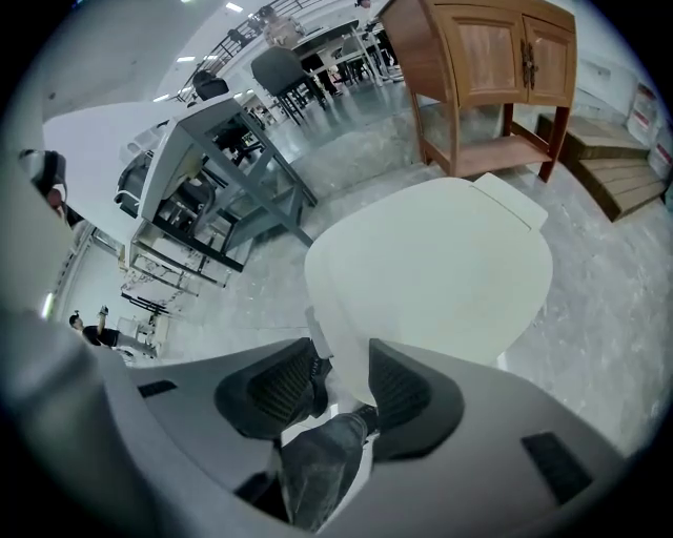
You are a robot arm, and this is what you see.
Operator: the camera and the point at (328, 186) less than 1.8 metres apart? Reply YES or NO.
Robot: YES.
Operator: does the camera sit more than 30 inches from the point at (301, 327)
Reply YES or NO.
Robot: NO.
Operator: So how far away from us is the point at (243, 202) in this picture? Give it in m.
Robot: Roughly 0.962 metres.
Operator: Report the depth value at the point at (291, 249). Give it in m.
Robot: Roughly 0.903 metres.
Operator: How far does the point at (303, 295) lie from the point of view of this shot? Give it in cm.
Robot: Roughly 71.8 centimetres.
